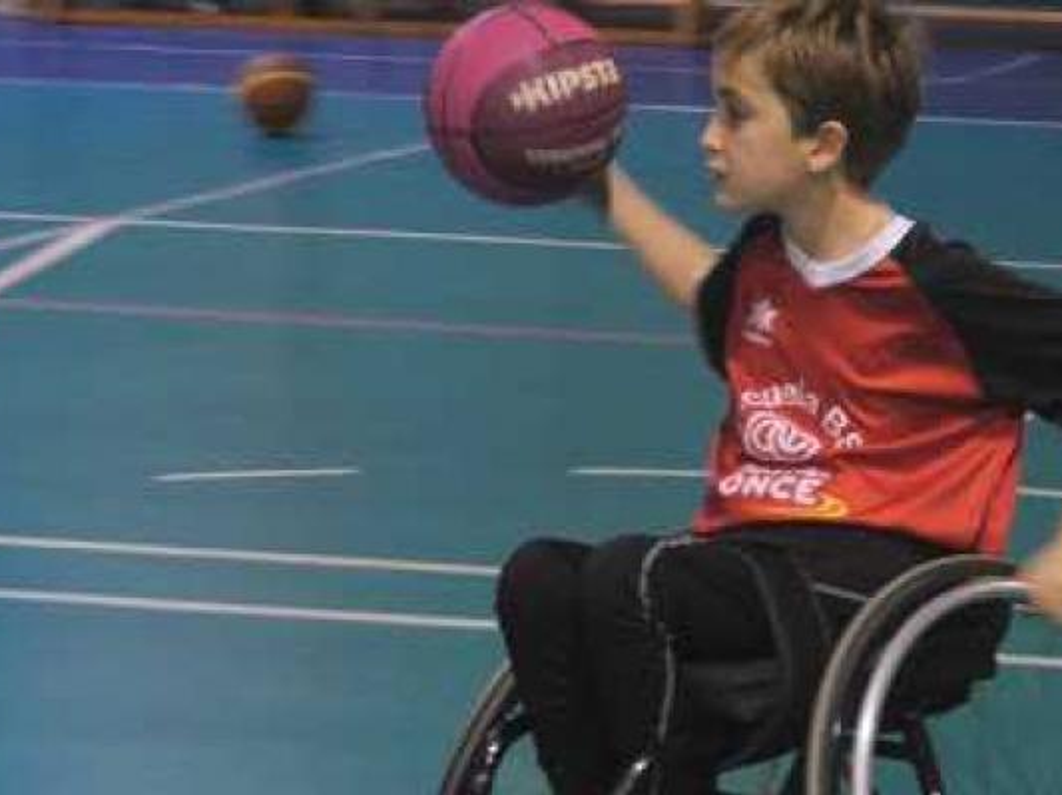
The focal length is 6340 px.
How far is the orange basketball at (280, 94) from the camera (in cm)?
2395.3
